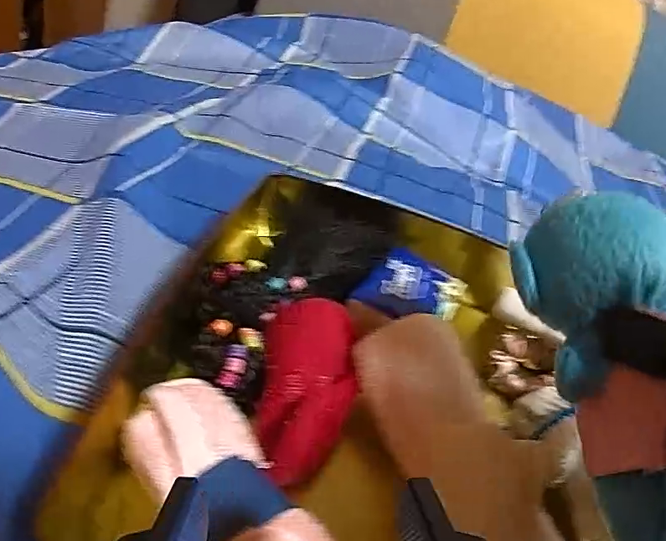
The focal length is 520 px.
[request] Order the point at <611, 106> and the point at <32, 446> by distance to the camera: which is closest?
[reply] the point at <32, 446>
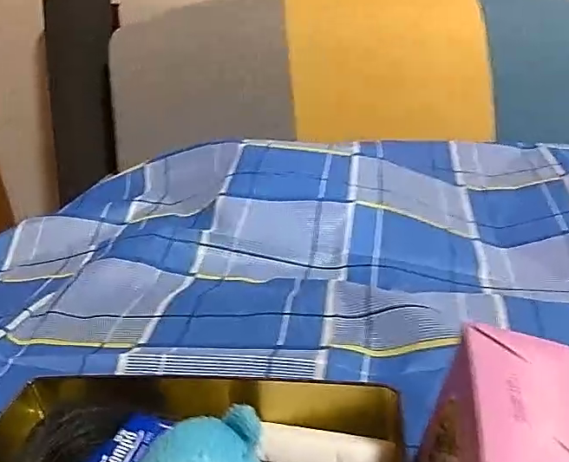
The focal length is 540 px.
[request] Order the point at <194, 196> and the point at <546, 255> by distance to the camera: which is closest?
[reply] the point at <546, 255>
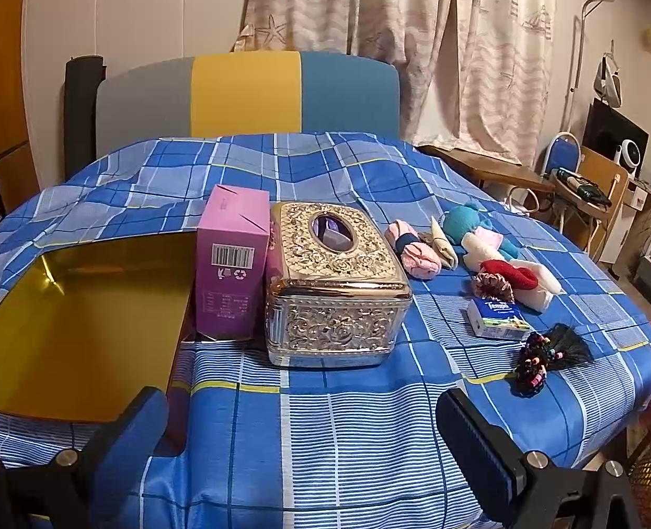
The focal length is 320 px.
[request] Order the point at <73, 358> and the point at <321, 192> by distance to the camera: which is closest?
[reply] the point at <73, 358>
